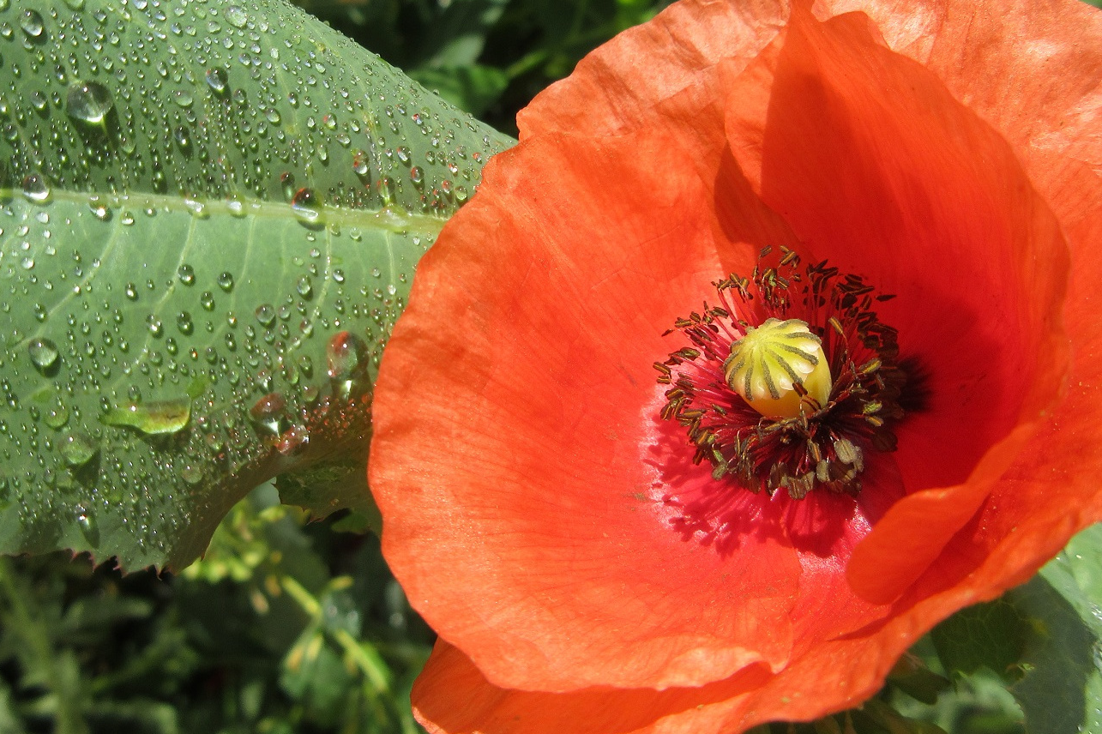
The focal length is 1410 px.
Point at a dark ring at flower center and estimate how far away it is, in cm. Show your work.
Position in the image: (788, 378)
Endpoints: (761, 249), (808, 490)
Apparent span = sqrt((808 - 761)^2 + (490 - 249)^2) = 246 px
Real span: about 2.1 cm
Depth = focal length * real span / apparent span = 1410 * 2.1 / 246 = 12.0 cm
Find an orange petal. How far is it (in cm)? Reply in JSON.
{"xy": [944, 29], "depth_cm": 10.6}
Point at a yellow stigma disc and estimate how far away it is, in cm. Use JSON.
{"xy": [779, 369], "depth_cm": 11.5}
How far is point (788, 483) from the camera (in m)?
0.117
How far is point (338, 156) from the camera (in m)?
0.112
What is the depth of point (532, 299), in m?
0.110
